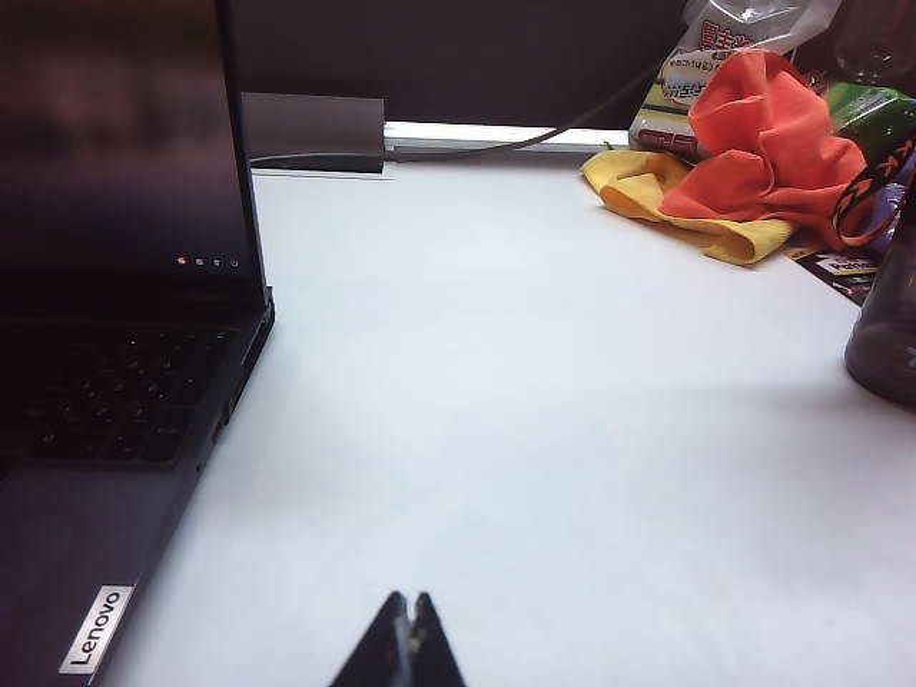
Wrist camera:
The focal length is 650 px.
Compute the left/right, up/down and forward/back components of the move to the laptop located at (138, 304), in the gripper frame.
Left: 18.5 centimetres; down: 9.6 centimetres; forward: 26.6 centimetres.
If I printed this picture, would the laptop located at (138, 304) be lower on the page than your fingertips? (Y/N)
N.
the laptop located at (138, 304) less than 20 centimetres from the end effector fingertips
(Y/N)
N.
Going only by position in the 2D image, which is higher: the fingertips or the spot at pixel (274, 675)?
The fingertips.
